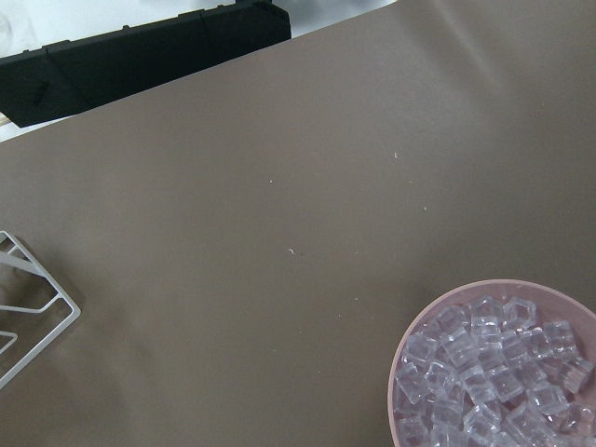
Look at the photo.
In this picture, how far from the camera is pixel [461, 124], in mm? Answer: I'd say 510 millimeters.
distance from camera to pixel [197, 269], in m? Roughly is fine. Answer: Its depth is about 0.46 meters.
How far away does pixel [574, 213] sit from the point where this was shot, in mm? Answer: It's 471 millimeters away.
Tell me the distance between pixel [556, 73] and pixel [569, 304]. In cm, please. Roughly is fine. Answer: Estimated: 32 centimeters.
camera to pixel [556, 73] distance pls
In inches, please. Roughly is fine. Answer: Roughly 21 inches.
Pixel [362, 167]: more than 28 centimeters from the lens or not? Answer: Yes.
